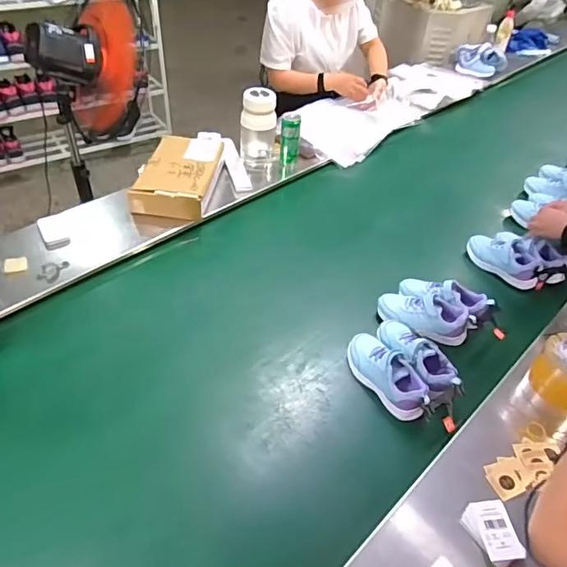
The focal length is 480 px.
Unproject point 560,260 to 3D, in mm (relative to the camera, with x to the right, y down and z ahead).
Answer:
(660, -56, 1152)

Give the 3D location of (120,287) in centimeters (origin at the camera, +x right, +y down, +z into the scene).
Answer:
(-37.8, 0.9, 112.2)

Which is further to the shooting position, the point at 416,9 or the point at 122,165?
the point at 122,165

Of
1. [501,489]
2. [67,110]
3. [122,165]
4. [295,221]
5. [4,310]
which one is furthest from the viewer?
[122,165]

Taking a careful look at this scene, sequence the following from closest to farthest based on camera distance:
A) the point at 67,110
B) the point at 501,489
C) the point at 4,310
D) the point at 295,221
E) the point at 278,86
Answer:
the point at 501,489
the point at 4,310
the point at 295,221
the point at 67,110
the point at 278,86

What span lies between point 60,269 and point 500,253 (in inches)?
40.15

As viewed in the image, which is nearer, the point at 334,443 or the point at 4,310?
the point at 334,443

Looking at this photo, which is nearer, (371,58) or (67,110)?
(67,110)

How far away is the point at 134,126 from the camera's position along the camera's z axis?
2.669 meters

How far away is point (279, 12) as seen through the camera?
5.381 ft

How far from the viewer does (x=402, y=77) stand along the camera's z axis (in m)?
1.843

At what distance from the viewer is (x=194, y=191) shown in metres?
1.189

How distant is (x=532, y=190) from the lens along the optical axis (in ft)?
4.699

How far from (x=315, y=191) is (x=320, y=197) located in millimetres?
31

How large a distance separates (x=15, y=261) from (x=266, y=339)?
0.580m

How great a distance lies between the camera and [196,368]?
981 millimetres

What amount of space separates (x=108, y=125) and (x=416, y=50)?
5.001 feet

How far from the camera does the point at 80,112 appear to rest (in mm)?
1691

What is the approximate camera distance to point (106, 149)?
253.9 centimetres

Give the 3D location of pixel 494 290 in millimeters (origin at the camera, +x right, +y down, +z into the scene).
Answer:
(523, 17, 1202)

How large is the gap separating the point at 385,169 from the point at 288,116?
1.257 ft

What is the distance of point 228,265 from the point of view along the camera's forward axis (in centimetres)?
119.1

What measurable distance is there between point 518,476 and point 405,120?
4.235 ft
